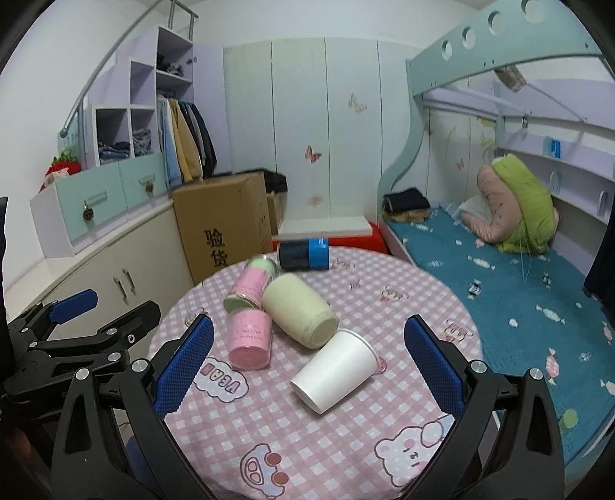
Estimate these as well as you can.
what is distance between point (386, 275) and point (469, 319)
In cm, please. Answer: About 20.2 cm apart.
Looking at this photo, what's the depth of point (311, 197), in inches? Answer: Somewhere near 69.7 in.
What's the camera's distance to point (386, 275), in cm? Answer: Somewhere near 48.2 cm.
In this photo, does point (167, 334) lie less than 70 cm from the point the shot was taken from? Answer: yes
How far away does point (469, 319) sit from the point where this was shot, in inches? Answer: It's roughly 12.7 in from the lens.
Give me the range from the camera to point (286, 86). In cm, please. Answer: Estimated at 140.8 cm.
